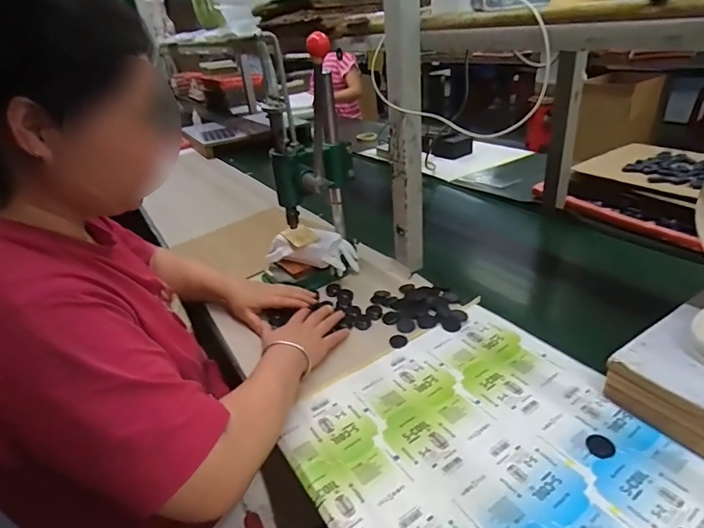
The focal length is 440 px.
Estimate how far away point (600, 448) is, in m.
0.494
